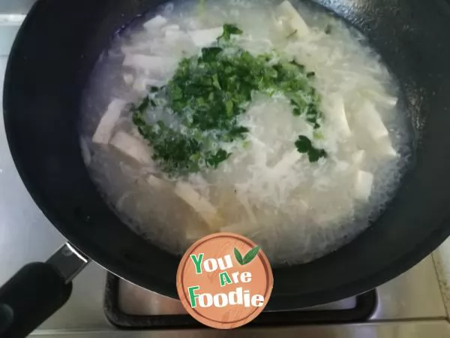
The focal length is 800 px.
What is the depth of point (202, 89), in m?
0.65
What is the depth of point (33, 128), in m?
0.58
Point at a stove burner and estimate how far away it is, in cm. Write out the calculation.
Location: (181, 319)
Endpoints: (104, 308), (372, 312)
Span in pixels = sqrt((372 - 104)**2 + (312 - 308)**2) = 268 px
Real span ~ 19.5 cm
Distance = focal length * real span / span in pixels = 800 * 19.5 / 268 = 58.2 cm
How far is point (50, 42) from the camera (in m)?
0.61
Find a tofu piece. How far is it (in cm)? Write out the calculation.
Location: (151, 64)
Endpoints: (124, 60), (175, 67)
Span in pixels = sqrt((175 - 124)**2 + (67 - 60)**2) = 51 px
Real span ~ 4.3 cm
Distance = focal length * real span / span in pixels = 800 * 4.3 / 51 = 67.5 cm
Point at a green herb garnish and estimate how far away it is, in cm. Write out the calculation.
Location: (220, 104)
Endpoints: (141, 134), (312, 72)
Span in pixels = sqrt((312 - 141)**2 + (134 - 72)**2) = 182 px
Real span ~ 14.6 cm
Distance = focal length * real span / span in pixels = 800 * 14.6 / 182 = 64.2 cm
